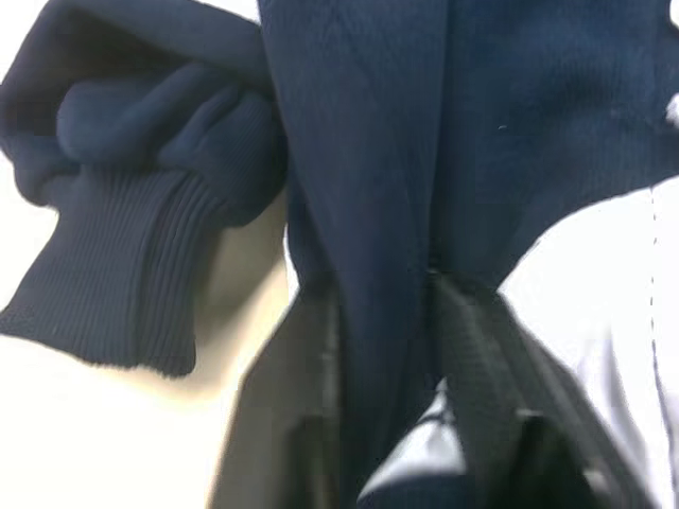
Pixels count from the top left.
[request] Depth estimate for the ribbed cuff at (126, 276), please. Report lengths in m.
[reply] 0.107 m
[request] How much distance lies between the ribbed cuff at (126, 276) and the spot at (585, 286), point to point in m?
[reply] 0.106 m
[request] Please tell me the depth of the spot at (552, 168) as seen from the camera. Report lengths in m.
[reply] 0.091 m
[request] Could you estimate how far the spot at (435, 127) is from the camera in m?
[reply] 0.085 m
[request] Judging by depth only, is the spot at (127, 225) nearer to the viewer than the spot at (653, 185)?
[reply] no
[request] What distance separates the spot at (431, 134) from the camera in m?
[reply] 0.084 m
[request] Give the depth of the spot at (585, 286) relative to the camera. Report lengths in m.
[reply] 0.082 m
